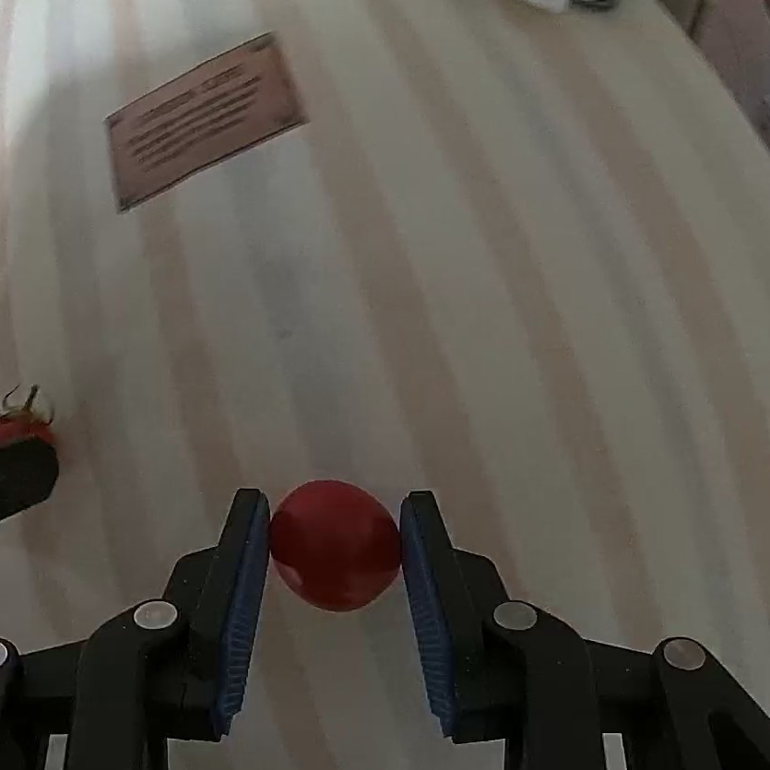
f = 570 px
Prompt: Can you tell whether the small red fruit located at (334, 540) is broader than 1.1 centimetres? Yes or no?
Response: Yes

